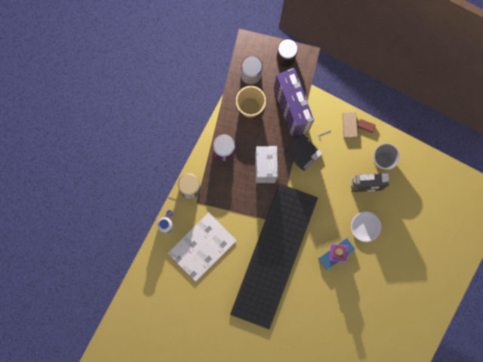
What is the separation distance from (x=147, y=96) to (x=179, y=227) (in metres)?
1.08

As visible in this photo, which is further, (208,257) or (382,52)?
(382,52)

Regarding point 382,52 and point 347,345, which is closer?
point 347,345

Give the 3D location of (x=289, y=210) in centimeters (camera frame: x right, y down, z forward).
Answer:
(14.8, 9.2, 349.4)

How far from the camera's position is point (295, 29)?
14.356 ft

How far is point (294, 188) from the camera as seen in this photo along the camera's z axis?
11.500ft

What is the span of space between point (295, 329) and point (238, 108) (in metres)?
0.70

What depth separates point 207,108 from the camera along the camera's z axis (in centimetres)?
445.1

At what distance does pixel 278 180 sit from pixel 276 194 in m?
0.05

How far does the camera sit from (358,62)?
4.38 m

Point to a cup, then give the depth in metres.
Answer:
(386, 156), 3.532 metres

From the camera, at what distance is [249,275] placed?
3471 millimetres

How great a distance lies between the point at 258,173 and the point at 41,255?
1.35 metres

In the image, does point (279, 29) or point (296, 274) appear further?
point (279, 29)

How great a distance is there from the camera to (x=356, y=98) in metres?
4.46

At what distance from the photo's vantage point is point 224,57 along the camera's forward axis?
4.47 meters

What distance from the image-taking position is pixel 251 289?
3466 mm

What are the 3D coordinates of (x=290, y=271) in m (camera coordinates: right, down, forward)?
(0.152, 0.277, 3.478)

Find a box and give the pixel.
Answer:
[303, 152]
